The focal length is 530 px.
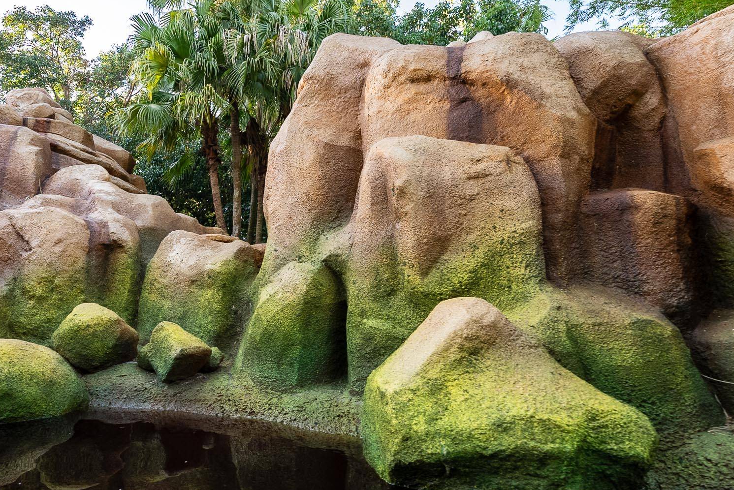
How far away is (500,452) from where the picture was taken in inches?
133

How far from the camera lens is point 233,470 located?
383 centimetres

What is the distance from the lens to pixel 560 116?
17.3 ft

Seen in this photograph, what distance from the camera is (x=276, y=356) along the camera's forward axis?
17.4ft

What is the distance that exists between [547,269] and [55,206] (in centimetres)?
627

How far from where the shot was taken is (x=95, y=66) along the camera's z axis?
21.0m

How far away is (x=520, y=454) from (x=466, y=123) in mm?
3400

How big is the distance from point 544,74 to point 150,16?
9899 mm

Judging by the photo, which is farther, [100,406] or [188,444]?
[100,406]

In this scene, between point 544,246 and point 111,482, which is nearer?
point 111,482

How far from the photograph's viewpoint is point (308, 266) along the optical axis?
5567 mm

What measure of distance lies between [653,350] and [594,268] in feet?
3.15

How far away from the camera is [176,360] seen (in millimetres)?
5225

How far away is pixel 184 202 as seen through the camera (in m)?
18.5

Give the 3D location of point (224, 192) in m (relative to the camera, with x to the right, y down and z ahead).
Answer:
(-4.96, -1.81, 17.56)

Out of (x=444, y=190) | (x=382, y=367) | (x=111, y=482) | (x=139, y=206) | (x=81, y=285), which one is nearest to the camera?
(x=111, y=482)

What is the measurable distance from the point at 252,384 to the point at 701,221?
171 inches

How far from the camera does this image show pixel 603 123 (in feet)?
18.7

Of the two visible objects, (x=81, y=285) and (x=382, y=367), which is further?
(x=81, y=285)

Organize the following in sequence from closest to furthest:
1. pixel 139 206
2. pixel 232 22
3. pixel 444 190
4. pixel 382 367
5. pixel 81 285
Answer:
1. pixel 382 367
2. pixel 444 190
3. pixel 81 285
4. pixel 139 206
5. pixel 232 22

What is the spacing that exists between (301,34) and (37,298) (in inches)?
305

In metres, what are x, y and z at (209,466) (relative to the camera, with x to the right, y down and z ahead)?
(-1.20, 1.66, 3.88)

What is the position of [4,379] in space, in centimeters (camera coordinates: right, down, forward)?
(-330, 123, 434)
